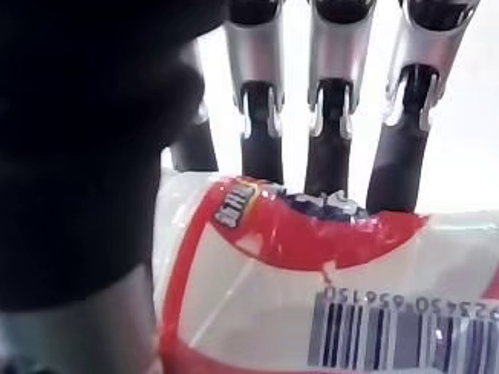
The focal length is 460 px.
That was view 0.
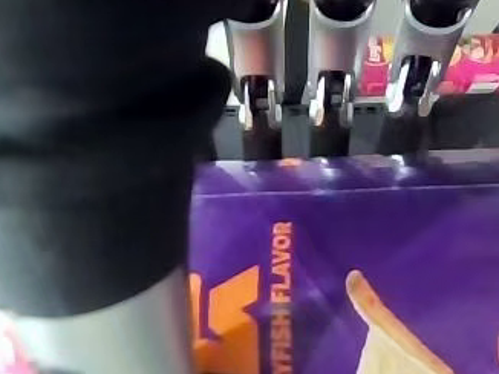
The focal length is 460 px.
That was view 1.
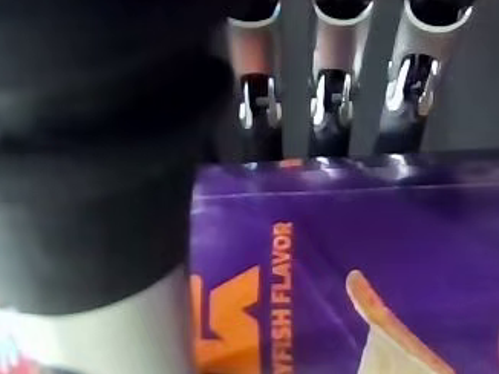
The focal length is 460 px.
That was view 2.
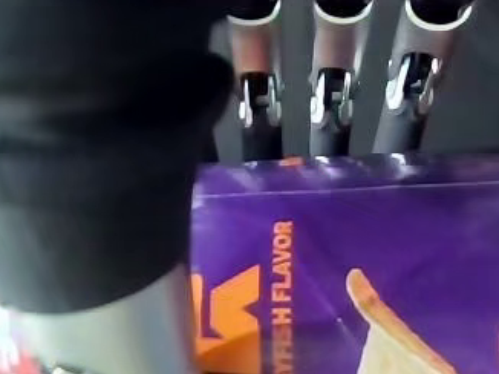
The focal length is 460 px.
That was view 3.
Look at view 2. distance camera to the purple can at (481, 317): 3.3in.
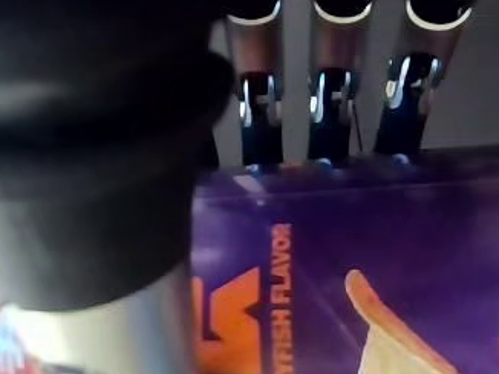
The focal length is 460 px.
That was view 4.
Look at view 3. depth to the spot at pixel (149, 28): 1.8in.
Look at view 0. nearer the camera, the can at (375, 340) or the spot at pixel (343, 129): The can at (375, 340).
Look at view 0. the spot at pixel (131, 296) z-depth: 2.7in.
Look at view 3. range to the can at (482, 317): 3.3in.
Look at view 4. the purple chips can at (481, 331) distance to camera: 3.2in.
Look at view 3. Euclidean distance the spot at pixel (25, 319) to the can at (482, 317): 3.0in.
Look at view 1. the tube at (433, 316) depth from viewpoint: 3.3in.
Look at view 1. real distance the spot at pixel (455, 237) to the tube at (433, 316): 0.6in.
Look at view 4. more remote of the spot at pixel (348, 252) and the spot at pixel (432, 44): The spot at pixel (432, 44).
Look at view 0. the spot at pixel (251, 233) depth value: 3.9in.
